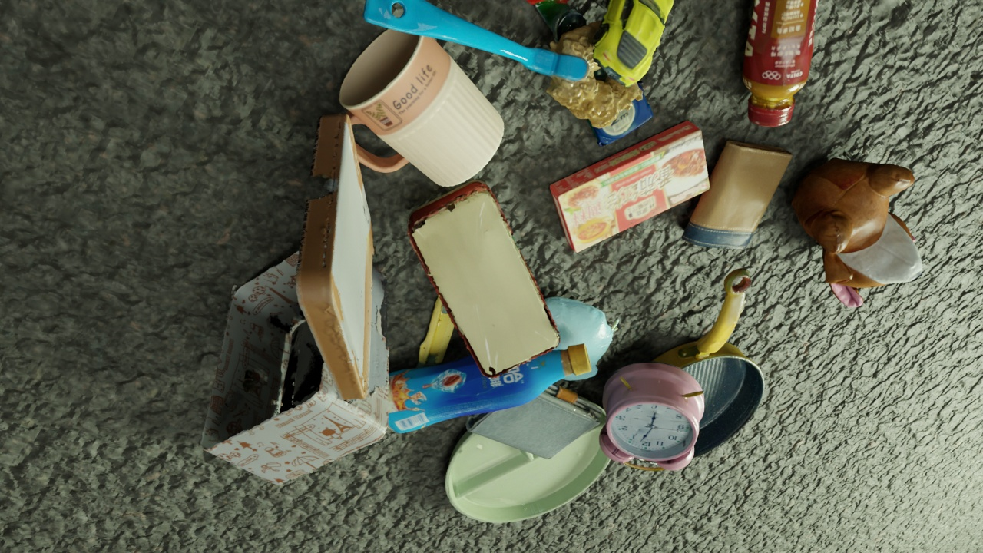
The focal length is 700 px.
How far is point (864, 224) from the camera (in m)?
0.713
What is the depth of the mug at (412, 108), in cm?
55.9
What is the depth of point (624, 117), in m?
0.625
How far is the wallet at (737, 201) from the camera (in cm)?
73.9
